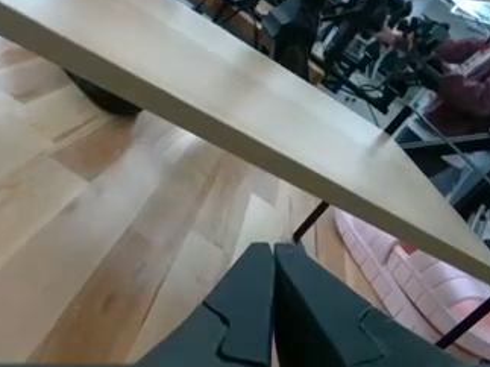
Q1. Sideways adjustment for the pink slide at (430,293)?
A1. right 18.2 cm

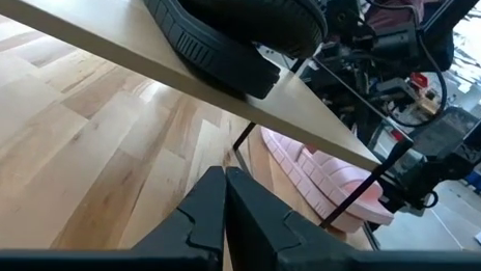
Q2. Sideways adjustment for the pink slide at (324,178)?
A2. right 17.5 cm

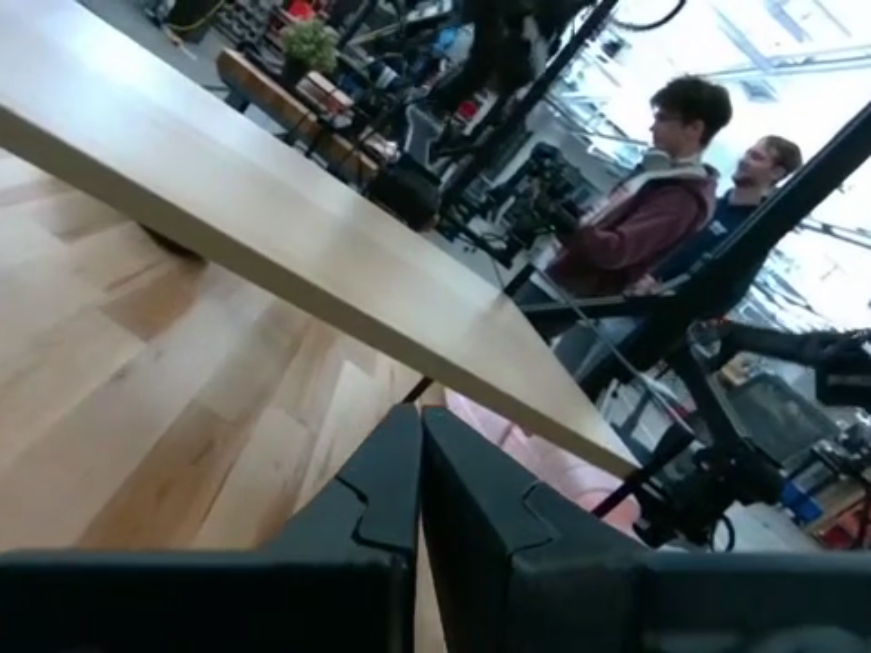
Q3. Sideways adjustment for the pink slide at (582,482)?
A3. right 15.6 cm

